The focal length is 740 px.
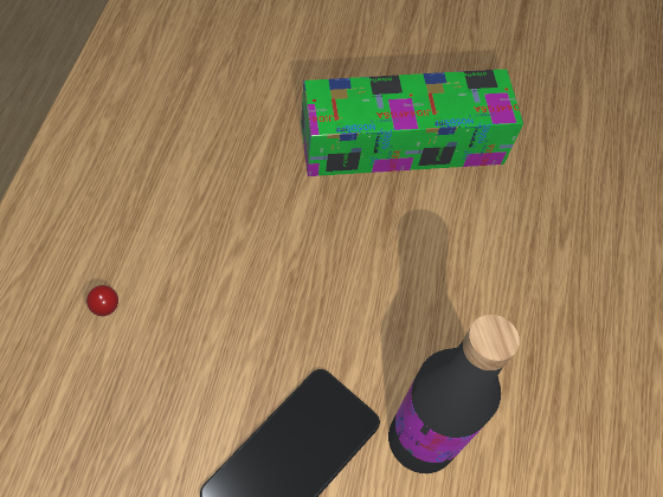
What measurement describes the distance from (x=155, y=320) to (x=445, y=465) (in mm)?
292

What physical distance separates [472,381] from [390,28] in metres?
0.543

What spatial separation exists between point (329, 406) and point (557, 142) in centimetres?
39.5

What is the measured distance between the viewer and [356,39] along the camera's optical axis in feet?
2.912

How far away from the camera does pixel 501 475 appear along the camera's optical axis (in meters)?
0.648

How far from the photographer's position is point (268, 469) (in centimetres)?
62.4

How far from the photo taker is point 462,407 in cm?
50.7

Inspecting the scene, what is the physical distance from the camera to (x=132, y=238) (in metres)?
0.732

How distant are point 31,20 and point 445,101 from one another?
174.6cm

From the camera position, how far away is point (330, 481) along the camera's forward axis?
625mm

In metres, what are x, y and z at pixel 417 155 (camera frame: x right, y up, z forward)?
(0.088, 0.096, 0.777)

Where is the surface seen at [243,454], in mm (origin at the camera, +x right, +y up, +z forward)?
(-75, -177, 628)

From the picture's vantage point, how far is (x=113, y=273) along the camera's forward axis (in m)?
0.711

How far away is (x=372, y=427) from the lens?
0.650 metres

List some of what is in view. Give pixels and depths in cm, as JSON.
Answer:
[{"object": "phone", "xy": [289, 460], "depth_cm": 62.9}, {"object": "bottle", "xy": [452, 397], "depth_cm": 50.5}, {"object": "ball", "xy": [102, 301], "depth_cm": 66.6}, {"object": "box", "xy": [409, 122], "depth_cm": 74.2}]
